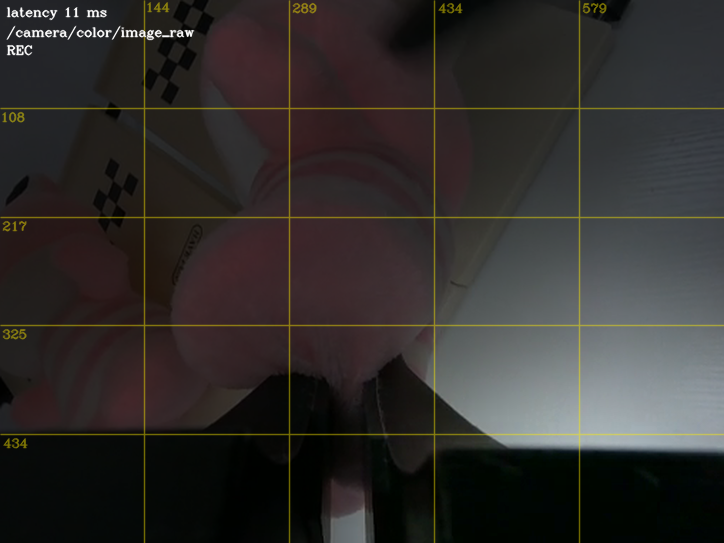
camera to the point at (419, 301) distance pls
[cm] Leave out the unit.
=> 10.5
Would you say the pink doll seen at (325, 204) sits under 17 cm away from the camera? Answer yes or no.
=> Yes
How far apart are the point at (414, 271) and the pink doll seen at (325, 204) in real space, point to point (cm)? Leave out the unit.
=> 2.1
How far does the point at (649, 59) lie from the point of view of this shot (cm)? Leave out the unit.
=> 42.2
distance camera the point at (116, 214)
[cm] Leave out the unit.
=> 37.0
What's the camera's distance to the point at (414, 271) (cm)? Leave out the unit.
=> 10.5
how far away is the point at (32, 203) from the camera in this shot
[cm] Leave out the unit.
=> 31.3
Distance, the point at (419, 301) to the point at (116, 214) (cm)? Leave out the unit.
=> 32.1
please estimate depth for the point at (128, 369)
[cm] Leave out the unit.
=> 25.5
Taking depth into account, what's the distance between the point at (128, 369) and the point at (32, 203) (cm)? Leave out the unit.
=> 13.2
